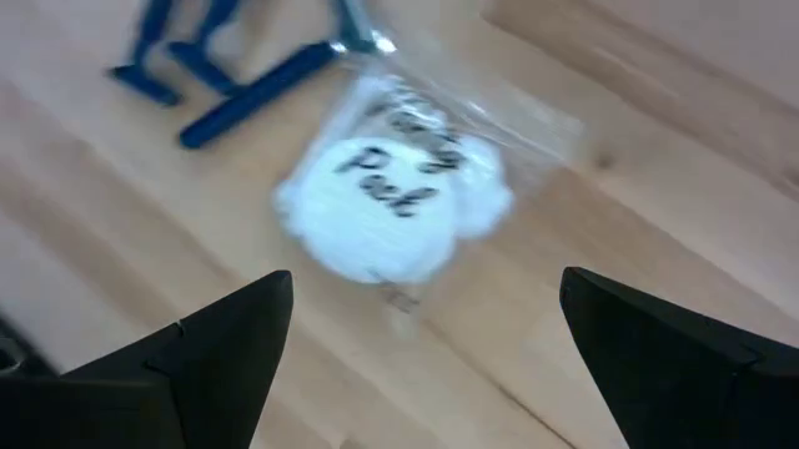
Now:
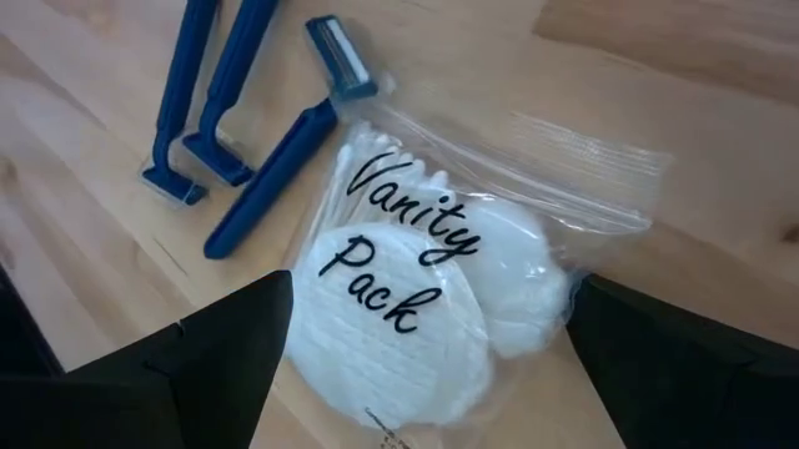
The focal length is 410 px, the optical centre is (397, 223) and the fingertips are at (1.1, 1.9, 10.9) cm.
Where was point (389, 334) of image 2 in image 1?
[391, 217]
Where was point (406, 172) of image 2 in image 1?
[415, 106]
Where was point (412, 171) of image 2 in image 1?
[420, 106]
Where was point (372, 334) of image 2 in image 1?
[376, 217]
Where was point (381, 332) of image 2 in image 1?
[384, 215]
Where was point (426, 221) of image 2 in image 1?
[426, 142]
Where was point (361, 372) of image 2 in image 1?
[364, 242]
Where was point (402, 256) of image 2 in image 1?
[408, 164]
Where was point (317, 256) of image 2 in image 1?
[334, 157]
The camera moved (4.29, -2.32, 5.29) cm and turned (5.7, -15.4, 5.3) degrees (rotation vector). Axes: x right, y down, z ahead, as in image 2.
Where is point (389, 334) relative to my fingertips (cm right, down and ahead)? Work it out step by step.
Same point in image 1: (391, 217)
Lens distortion: small
With the camera's turn undone = (391, 217) rotated by (-5.7, 15.4, -5.3) degrees = (505, 254)
Parallax in x = 505 - 389 = 116 px
Pixels from centre = 505 - 397 = 108 px
Depth = (focal length × move right - pixels from centre × move ahead) / parallax = (410 × 4.29 - 108 × 5.29) / 116 = (1758.9 - 571.32) / 116 = 1187.58 / 116 = 10.2 cm
Right of the camera = (x - centre x) × depth / focal length = (389 - 397) × 10.2 / 410 = -0.2 cm
Down from the camera = (y - centre y) × depth / focal length = (334 - 223) × 10.2 / 410 = 2.8 cm
From the fingertips = (right, down, depth) - fingertips = (-0.2, 2.8, 10.2) - (1.1, 1.9, 10.9) = (-1.3, 0.9, -0.7) cm
Between the fingers? yes
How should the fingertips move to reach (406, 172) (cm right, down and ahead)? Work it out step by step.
Same point in image 1: (415, 106)
Lens distortion: small
With the camera's turn undone = (415, 106) rotated by (-5.7, 15.4, -5.3) degrees = (518, 139)
Parallax in x = 518 - 406 = 112 px
Pixels from centre = 518 - 397 = 121 px
Depth = (focal length × move right - pixels from centre × move ahead) / parallax = (410 × 4.29 - 121 × 5.29) / 112 = (1758.9 - 640.09) / 112 = 1118.81 / 112 = 10.0 cm
Right of the camera = (x - centre x) × depth / focal length = (406 - 397) × 10.0 / 410 = 0.2 cm
Down from the camera = (y - centre y) × depth / focal length = (172 - 223) × 10.0 / 410 = -1.2 cm
From the fingertips = (right, down, depth) - fingertips = (0.2, -1.2, 10.0) - (1.1, 1.9, 10.9) = (-0.9, -3.1, -0.9) cm
Between the fingers? no
